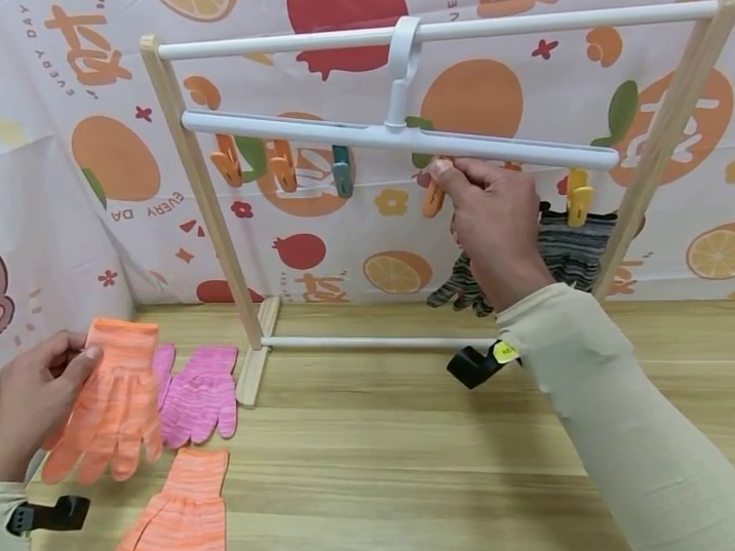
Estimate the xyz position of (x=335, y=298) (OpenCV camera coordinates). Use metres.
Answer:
(-0.053, 0.040, 0.774)

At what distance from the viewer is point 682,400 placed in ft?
2.088

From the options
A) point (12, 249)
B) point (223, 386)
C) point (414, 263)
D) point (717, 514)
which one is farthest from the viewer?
point (414, 263)

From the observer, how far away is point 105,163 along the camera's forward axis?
4.837ft

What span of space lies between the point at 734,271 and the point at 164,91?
0.779 meters

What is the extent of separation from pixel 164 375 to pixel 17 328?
190 millimetres

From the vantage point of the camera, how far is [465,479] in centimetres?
53.6

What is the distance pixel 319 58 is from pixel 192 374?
0.467m

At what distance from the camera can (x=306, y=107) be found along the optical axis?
1.711 ft

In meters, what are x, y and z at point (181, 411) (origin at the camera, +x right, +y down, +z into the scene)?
(-0.233, 0.189, 0.591)

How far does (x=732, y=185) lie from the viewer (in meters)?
0.640

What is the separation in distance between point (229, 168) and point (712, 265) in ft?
2.216

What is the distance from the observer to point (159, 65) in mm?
378

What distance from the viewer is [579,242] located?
0.487 meters

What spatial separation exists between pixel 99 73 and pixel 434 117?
0.372 meters

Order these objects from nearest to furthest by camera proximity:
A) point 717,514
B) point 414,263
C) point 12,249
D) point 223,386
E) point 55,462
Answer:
point 717,514
point 55,462
point 12,249
point 223,386
point 414,263

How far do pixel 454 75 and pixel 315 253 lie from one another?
0.319 m

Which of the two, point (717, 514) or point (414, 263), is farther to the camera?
point (414, 263)

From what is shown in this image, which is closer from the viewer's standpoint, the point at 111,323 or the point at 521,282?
the point at 521,282

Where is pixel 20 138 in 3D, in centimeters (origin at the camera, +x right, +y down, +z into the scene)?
(-37.1, -16.3, 48.2)

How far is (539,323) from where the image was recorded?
0.343m

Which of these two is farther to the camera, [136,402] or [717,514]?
[136,402]

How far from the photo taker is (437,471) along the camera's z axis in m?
0.540
